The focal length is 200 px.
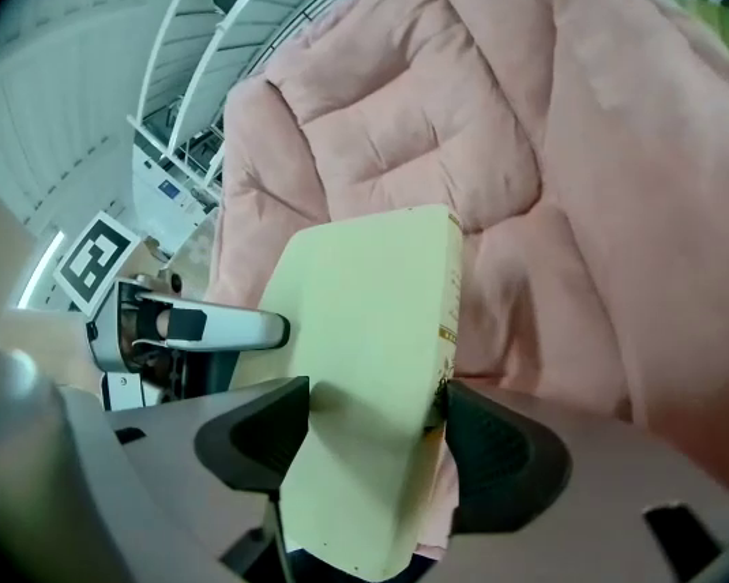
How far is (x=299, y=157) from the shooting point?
345 millimetres

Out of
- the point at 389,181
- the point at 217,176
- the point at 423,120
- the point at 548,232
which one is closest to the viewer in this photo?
the point at 548,232

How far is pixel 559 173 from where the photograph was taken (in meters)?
0.139

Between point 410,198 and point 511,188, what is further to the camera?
point 410,198

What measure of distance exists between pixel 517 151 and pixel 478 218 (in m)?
0.101

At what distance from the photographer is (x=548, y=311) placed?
152 mm

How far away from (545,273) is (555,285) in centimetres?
1.7

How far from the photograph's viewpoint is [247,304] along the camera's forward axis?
0.264 metres

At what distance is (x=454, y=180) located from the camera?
0.246m

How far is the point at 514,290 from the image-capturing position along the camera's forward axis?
19.0 centimetres

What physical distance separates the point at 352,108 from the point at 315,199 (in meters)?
0.178

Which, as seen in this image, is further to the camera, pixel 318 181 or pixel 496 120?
pixel 318 181

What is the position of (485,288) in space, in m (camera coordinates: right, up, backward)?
(0.146, 0.003, -0.223)

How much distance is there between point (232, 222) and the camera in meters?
0.324

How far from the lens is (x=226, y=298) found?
0.273m

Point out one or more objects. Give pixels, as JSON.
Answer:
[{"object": "book", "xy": [369, 352]}]

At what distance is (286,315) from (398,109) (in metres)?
0.334

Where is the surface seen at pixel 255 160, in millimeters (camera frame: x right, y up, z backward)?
(-211, 245, -327)
